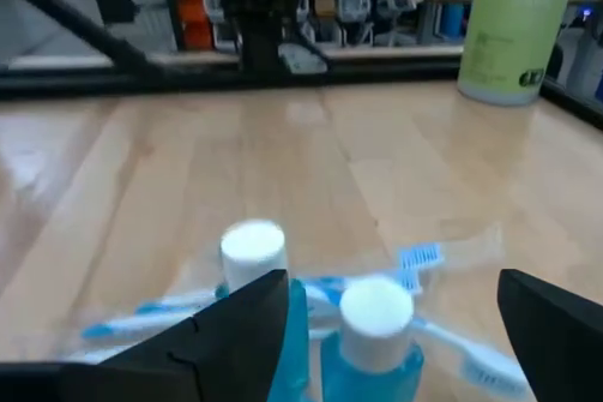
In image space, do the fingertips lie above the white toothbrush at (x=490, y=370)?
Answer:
Yes.
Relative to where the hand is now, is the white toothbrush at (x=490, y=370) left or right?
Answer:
It's right for the white toothbrush at (x=490, y=370).
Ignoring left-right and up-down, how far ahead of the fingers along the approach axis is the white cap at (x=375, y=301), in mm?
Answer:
The white cap at (x=375, y=301) is 6 mm ahead.
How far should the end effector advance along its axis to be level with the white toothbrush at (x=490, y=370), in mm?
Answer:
The white toothbrush at (x=490, y=370): 41 mm.
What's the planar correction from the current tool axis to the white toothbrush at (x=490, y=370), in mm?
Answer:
The gripper should go 49 mm to the right and 67 mm down.
